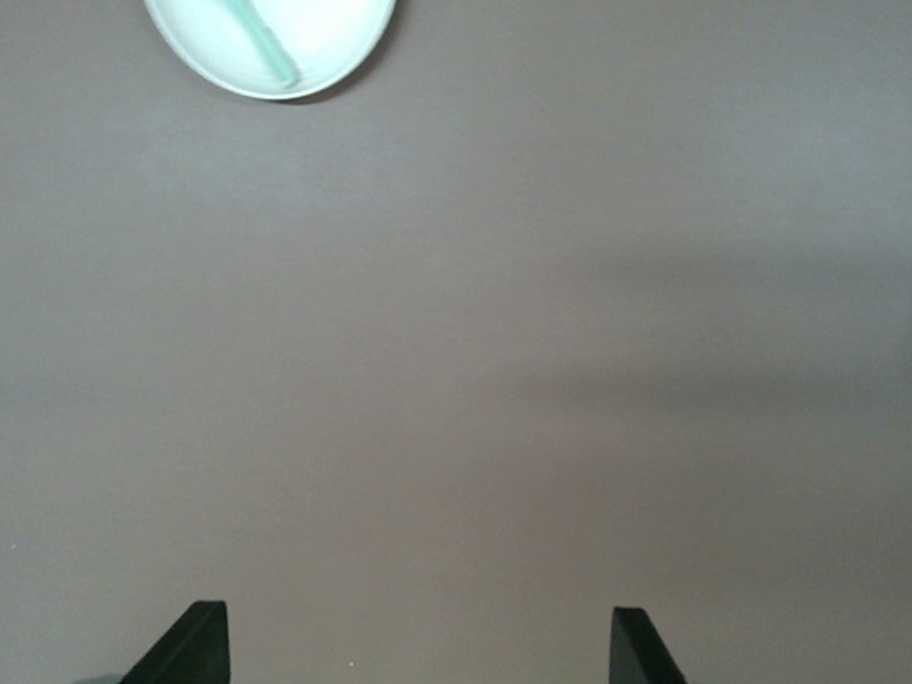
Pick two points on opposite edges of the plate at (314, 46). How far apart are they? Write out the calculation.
Actual size ≈ 16.5 cm
Edges: (168, 44), (376, 44)
Apparent size = 376 - 168 = 208 px
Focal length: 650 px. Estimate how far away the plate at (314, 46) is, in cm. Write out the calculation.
Depth = focal length * actual size / apparent size = 650 * 16.5 / 208 = 51.6 cm
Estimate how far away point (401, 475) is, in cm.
62.5
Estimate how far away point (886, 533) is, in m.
0.617
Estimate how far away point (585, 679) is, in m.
0.682
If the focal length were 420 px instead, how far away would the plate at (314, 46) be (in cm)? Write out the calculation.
Depth = focal length * actual size / apparent size = 420 * 16.5 / 208 = 33.3 cm
